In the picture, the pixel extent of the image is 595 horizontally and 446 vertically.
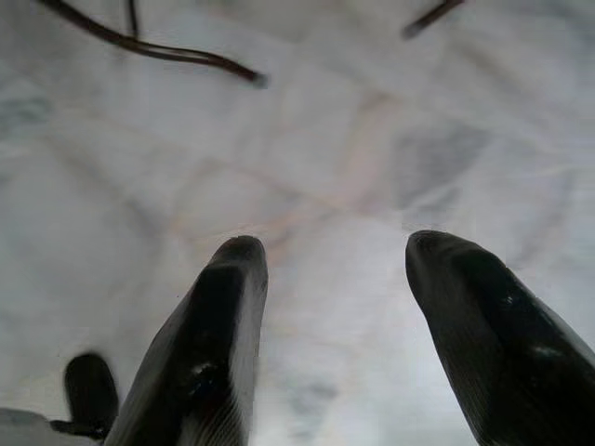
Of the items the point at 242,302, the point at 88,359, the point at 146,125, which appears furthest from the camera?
the point at 146,125

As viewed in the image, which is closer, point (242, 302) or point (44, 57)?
point (242, 302)

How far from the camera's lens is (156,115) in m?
0.784

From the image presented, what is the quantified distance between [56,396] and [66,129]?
0.518 meters

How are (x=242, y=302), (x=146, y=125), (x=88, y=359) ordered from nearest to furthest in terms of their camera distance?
1. (x=242, y=302)
2. (x=88, y=359)
3. (x=146, y=125)

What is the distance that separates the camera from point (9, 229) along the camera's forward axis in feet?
2.477

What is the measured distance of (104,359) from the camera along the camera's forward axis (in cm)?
62.9

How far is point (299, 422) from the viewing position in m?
0.613

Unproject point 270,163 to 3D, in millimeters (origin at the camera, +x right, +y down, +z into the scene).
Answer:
(-59, -116, 750)

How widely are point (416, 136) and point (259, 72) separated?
0.357 m

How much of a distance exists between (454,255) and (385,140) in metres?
0.727

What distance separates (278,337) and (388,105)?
20.32 inches

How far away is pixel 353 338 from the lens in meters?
0.648

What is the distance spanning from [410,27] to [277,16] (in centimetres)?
29.4

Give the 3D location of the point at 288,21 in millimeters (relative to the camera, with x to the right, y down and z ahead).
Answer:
(-25, -440, 823)

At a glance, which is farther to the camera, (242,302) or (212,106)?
(212,106)

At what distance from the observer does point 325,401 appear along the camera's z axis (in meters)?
0.622

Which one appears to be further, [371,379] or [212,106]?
[212,106]

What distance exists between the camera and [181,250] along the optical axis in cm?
69.4

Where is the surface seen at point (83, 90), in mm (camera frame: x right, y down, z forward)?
(-464, -280, 797)

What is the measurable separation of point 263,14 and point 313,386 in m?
0.768

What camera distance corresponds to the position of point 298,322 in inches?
25.50

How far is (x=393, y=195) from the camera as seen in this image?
28.90 inches
